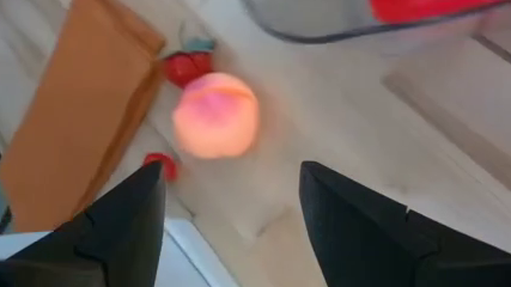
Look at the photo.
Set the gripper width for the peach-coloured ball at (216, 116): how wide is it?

Roughly 5.3 centimeters.

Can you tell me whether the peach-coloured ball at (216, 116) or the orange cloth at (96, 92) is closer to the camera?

The peach-coloured ball.

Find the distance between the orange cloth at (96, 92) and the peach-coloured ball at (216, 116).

Roughly 13.8 centimeters.

